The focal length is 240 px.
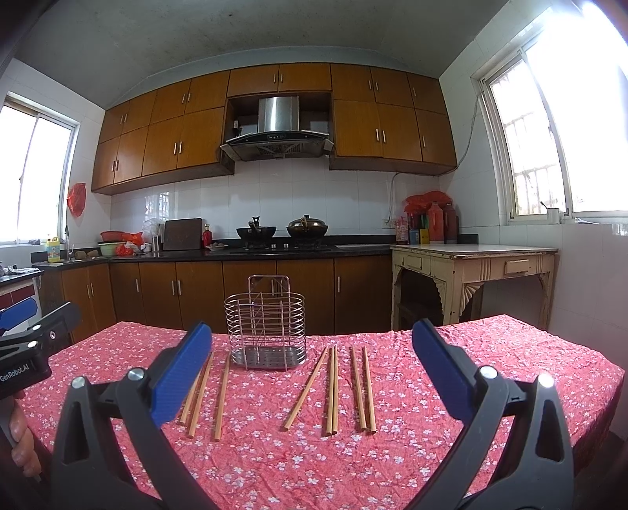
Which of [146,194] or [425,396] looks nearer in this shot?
[425,396]

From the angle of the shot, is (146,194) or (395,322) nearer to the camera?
(395,322)

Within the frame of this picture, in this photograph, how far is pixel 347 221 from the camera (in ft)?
6.940

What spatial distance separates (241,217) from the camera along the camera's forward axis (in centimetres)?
208.4

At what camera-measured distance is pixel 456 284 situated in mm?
789

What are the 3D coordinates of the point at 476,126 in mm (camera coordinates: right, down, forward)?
(1280, -1017, 1365)

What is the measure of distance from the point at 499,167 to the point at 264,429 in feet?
6.392

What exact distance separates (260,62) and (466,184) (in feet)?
6.903

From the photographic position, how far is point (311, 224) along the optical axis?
175.3 centimetres

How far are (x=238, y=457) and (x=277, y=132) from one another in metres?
1.819

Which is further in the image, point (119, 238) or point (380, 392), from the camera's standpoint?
point (119, 238)

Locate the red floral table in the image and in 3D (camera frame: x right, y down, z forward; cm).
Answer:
[510,353], at (42.1, 20.7, 35.5)

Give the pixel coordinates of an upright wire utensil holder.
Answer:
(266, 325)

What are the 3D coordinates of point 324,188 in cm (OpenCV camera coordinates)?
(9.9, -60.6, 209.2)

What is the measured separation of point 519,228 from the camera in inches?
43.90

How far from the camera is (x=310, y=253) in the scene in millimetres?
1566

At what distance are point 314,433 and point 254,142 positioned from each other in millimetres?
1807

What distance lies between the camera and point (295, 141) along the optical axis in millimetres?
1681

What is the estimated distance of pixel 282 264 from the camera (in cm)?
156.4
